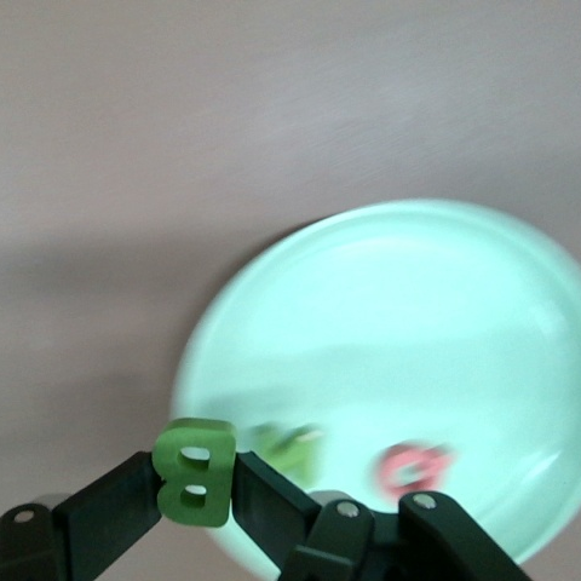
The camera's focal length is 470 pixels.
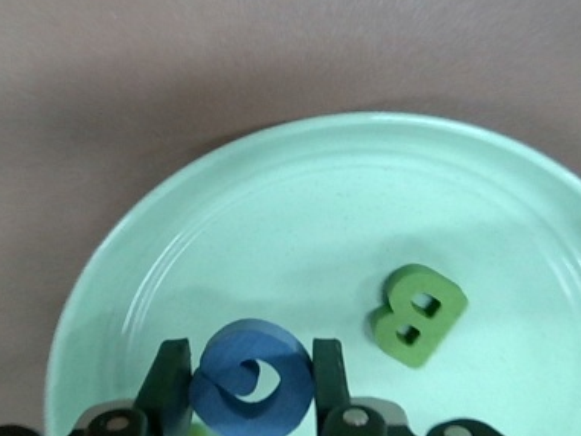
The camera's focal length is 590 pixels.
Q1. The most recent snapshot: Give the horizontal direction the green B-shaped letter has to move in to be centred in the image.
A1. left

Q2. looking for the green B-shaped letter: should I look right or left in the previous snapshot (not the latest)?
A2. left

